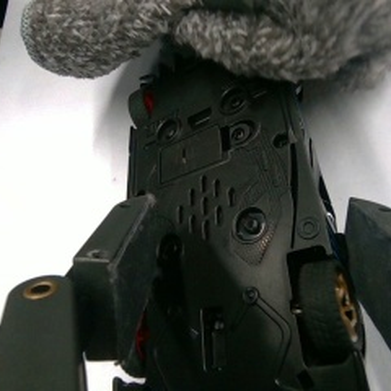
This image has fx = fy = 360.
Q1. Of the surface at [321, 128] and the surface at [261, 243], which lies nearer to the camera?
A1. the surface at [261, 243]

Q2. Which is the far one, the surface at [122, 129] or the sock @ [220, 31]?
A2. the surface at [122, 129]

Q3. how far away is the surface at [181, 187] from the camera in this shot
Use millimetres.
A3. 102 mm

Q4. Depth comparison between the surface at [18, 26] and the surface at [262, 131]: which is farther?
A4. the surface at [18, 26]

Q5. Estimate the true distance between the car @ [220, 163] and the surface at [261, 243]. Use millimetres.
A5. 28 mm

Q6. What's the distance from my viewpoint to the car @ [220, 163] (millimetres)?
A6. 99 mm

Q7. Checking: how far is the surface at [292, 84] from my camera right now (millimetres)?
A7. 98 mm

